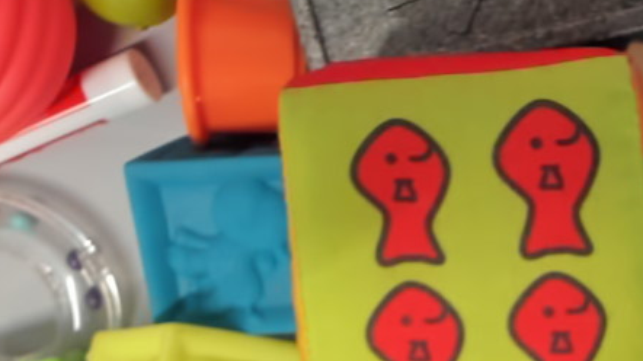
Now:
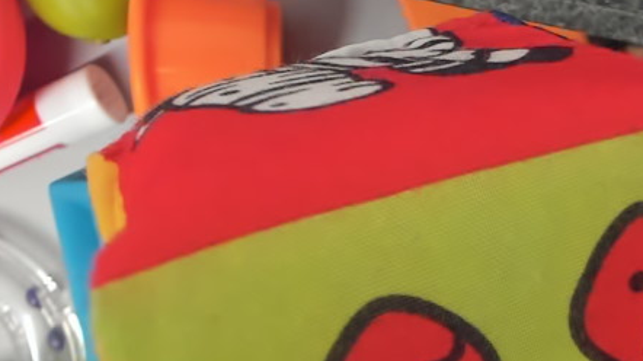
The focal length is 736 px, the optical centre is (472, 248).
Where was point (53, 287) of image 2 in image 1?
[92, 249]
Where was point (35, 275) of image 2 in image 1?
[76, 239]
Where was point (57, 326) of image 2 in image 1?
[95, 286]
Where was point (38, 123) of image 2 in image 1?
[83, 100]
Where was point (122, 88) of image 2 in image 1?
[158, 70]
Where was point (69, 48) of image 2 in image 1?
[112, 34]
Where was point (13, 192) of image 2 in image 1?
[56, 164]
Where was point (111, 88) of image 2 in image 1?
[148, 69]
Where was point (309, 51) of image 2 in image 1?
hidden
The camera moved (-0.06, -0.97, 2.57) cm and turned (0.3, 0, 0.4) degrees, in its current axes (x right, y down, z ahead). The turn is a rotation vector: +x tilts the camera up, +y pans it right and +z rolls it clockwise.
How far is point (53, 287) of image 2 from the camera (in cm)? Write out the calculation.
In image 1: (92, 249)
Lens distortion: small
With the camera's turn undone = (92, 249) rotated by (-0.3, 0, -0.4) degrees = (92, 256)
Parallax in x = 92 - 53 = 39 px
Pixels from centre = 92 - 472 = -380 px
Depth = (focal length * move right - pixels from centre * move ahead) / parallax = (736 * (-0.06) - (-380) * 2.57) / 39 = (-44.16 - (-976.6)) / 39 = 932.44 / 39 = 23.9 cm
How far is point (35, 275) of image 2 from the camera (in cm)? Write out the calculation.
In image 1: (76, 239)
Lens distortion: small
With the camera's turn undone = (76, 239) rotated by (-0.3, 0, -0.4) degrees = (76, 246)
Parallax in x = 76 - 35 = 41 px
Pixels from centre = 76 - 472 = -396 px
Depth = (focal length * move right - pixels from centre * move ahead) / parallax = (736 * (-0.06) - (-396) * 2.57) / 41 = (-44.16 - (-1017.72)) / 41 = 973.56 / 41 = 23.7 cm
